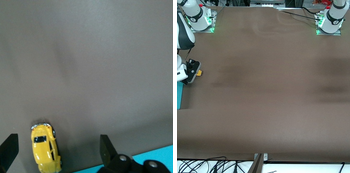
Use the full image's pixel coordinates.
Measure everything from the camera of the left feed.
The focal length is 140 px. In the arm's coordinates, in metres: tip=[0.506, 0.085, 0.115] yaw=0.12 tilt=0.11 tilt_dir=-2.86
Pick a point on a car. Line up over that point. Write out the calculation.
Car: pixel (45, 148)
Spot straight below the gripper: (70, 108)
Offset right in the image ~ -0.045 m
Offset up in the image ~ -0.072 m
Image right, in the arm's axes = (cos(yaw), sin(yaw)) = (cos(0.12), sin(0.12)) = (0.993, 0.120)
Image up, in the arm's axes = (-sin(yaw), cos(yaw)) = (-0.120, 0.993)
Move = offset right * image right + offset up * image up = -0.045 * (0.993, 0.120) + (-0.072) * (-0.120, 0.993) = (-0.036, -0.077) m
Goal = tip + move = (0.506, 0.085) + (-0.036, -0.077) = (0.470, 0.008) m
Distance to move = sqrt((-0.036)**2 + (-0.077)**2) = 0.085 m
Lined up before moving (within 0.02 m)? 0.085 >= 0.02, so no
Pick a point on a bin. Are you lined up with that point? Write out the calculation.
Bin: pixel (166, 153)
Spot straight below the gripper: (70, 108)
Offset right in the image ~ 0.191 m
Offset up in the image ~ -0.088 m
Image right, in the arm's axes = (cos(yaw), sin(yaw)) = (cos(0.12), sin(0.12)) = (0.993, 0.120)
Image up, in the arm's axes = (-sin(yaw), cos(yaw)) = (-0.120, 0.993)
Move = offset right * image right + offset up * image up = 0.191 * (0.993, 0.120) + (-0.088) * (-0.120, 0.993) = (0.200, -0.064) m
Goal = tip + move = (0.506, 0.085) + (0.200, -0.064) = (0.706, 0.021) m
Distance to move = sqrt(0.200**2 + (-0.064)**2) = 0.210 m
Lined up (within 0.02 m)? 0.210 >= 0.02, so no
